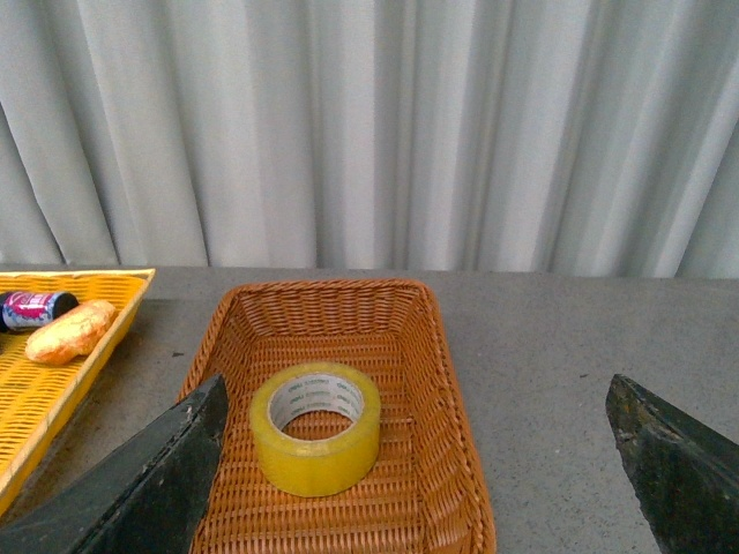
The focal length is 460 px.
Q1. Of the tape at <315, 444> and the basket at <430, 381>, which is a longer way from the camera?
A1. the basket

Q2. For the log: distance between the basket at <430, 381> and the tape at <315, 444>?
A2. 13.2 centimeters

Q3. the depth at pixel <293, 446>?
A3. 34.3 centimeters

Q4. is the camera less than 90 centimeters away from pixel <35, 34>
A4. yes

